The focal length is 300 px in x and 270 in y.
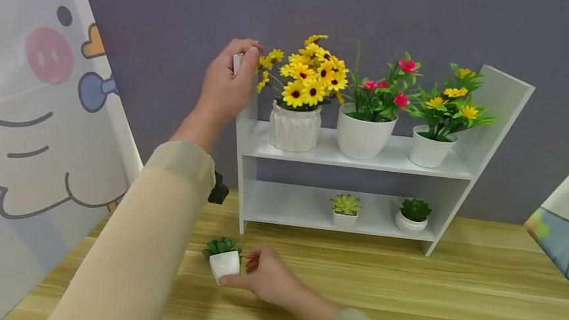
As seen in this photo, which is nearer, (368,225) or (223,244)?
(223,244)

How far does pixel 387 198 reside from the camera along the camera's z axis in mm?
694

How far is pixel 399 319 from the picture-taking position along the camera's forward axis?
1.488 ft

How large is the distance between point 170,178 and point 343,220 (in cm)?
36.6

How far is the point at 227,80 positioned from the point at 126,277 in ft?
0.975

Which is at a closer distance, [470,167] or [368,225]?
[470,167]

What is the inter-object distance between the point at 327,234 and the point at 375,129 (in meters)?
0.274

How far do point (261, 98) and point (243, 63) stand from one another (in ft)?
0.650

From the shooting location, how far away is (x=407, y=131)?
52.3cm

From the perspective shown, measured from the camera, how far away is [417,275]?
0.557m

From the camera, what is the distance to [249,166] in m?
0.720

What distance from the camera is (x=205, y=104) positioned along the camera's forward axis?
0.416 metres

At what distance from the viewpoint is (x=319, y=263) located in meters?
0.568

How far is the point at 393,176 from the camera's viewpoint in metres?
0.700

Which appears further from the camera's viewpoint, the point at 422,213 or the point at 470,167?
the point at 422,213

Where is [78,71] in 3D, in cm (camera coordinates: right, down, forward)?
(-34.9, -16.4, 53.2)

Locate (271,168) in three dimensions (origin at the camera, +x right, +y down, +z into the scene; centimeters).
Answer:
(-3.2, 2.3, 71.0)

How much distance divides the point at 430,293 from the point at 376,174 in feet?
0.992

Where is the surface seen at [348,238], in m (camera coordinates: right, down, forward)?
(0.140, 0.190, 0.627)

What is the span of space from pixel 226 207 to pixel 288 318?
0.333 m

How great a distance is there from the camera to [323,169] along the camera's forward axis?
2.281 ft
